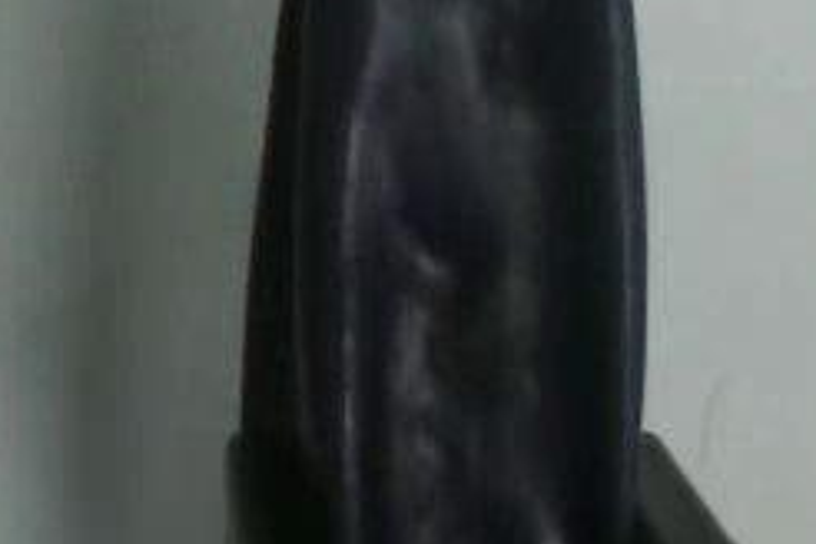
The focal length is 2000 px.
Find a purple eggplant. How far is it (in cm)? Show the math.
Location: (452, 207)
Edges: (271, 114), (639, 119)
Size in pixels = √((639 − 271)² + (119 − 114)²) = 368 px
True size ≈ 3.1 cm
Distance = focal length × true size / size in pixels = 2000 × 3.1 / 368 = 16.8 cm
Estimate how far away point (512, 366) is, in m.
0.164
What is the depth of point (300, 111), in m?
0.170
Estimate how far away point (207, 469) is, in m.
0.256
